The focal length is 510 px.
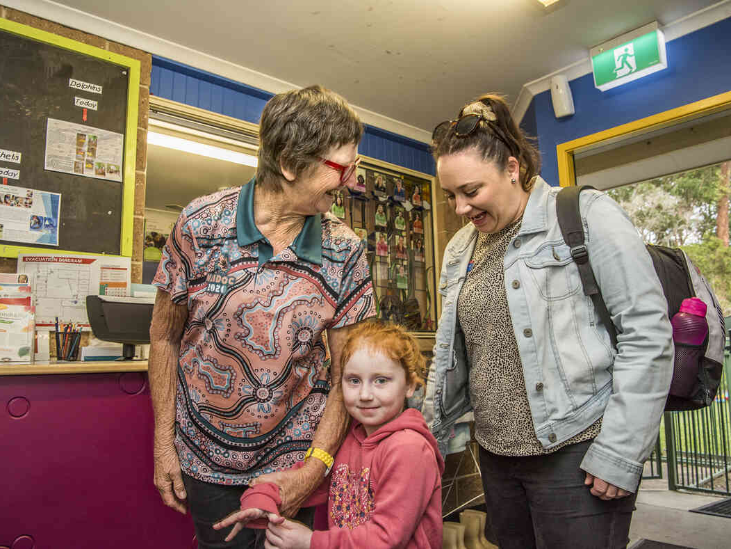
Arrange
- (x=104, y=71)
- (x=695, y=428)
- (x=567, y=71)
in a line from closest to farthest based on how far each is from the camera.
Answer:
(x=104, y=71)
(x=567, y=71)
(x=695, y=428)

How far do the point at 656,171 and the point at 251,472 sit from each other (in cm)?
503

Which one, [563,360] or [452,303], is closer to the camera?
[563,360]

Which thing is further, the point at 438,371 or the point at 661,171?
the point at 661,171

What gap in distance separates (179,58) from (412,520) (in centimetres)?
325

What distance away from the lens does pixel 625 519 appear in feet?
3.77

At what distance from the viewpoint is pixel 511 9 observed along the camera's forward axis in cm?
304

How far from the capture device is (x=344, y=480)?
1267 mm

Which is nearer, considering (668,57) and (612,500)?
(612,500)

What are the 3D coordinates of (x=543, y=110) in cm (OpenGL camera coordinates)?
(139, 128, -401)

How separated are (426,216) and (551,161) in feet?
3.97

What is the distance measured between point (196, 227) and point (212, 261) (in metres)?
0.08

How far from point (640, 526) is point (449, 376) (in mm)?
3265

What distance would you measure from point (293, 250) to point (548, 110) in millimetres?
3481

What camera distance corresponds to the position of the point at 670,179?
8.27 metres

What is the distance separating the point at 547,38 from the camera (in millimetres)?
3381

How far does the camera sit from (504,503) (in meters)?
1.32

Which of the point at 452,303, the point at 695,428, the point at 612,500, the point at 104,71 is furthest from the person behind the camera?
the point at 695,428

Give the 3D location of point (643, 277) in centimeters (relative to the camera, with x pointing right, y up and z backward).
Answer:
(59, -1, -110)

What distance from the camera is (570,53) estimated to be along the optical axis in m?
3.59

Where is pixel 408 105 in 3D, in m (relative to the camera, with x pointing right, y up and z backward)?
(0.36, 1.40, -4.24)

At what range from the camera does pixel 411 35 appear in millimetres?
3269

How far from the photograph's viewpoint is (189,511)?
3.88 feet
